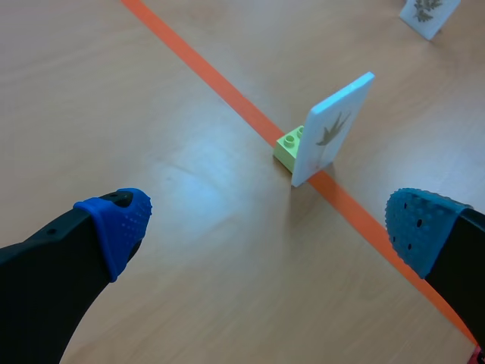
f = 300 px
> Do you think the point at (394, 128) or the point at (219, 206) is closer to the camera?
the point at (219, 206)
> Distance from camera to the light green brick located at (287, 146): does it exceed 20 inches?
no
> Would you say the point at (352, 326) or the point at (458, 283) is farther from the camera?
the point at (352, 326)
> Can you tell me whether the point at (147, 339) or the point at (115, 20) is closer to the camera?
the point at (147, 339)
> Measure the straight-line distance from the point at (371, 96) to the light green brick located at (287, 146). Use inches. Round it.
5 inches
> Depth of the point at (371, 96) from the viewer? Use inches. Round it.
12 inches
